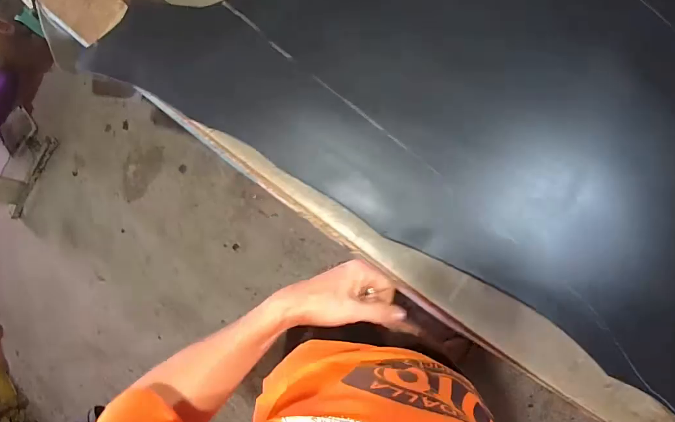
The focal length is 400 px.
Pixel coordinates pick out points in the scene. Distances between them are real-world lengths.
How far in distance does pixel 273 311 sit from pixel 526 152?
1.465ft

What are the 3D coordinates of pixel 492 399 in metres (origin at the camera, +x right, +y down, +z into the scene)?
(0.555, 0.692, 1.258)

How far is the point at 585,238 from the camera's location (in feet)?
1.805

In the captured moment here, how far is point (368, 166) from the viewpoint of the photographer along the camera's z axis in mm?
588

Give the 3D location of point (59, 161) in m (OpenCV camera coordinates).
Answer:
(-1.376, -0.239, 1.608)

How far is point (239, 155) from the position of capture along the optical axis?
0.612 metres

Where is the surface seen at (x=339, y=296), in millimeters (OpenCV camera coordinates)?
(2, 92, 421)

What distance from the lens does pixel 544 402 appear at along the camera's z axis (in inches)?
51.22

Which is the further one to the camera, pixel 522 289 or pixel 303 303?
pixel 522 289

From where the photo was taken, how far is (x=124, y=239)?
1.496m

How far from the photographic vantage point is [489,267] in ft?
1.844

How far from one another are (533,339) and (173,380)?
508mm

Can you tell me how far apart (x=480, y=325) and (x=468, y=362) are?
79.2cm

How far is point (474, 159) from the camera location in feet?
1.894

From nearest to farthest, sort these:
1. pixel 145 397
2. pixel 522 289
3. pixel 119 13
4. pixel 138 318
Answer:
1. pixel 145 397
2. pixel 522 289
3. pixel 119 13
4. pixel 138 318

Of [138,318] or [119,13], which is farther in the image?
[138,318]

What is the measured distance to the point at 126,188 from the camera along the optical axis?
1518 mm

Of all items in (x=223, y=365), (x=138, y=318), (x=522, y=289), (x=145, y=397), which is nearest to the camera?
(x=145, y=397)

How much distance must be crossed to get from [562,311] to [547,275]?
2.62 inches

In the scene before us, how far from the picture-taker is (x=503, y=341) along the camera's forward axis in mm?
547

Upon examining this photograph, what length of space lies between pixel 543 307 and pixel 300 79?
527 millimetres

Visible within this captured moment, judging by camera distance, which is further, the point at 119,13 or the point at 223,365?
the point at 119,13

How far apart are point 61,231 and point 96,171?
0.356 m
